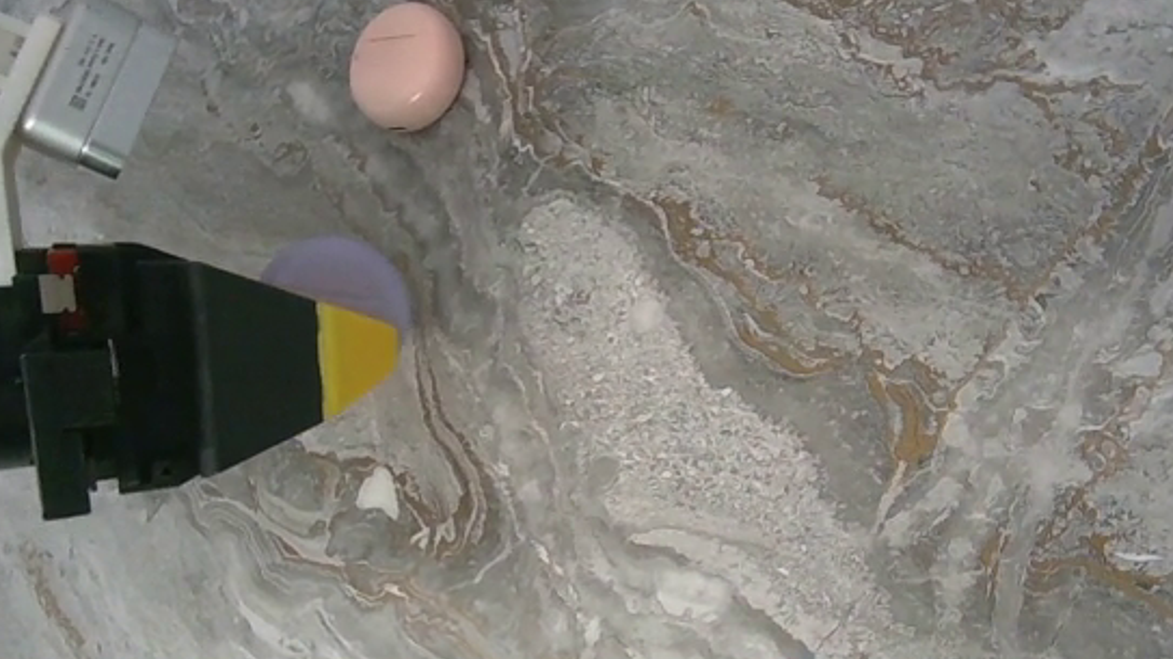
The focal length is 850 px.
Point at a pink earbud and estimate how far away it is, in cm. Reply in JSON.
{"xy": [407, 65], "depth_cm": 32.0}
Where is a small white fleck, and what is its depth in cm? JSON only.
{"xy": [376, 491], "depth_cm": 32.3}
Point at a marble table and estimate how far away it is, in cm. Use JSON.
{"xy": [942, 204], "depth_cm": 24.8}
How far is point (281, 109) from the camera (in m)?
0.375
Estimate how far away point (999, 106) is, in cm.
24.5
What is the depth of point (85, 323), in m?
0.206
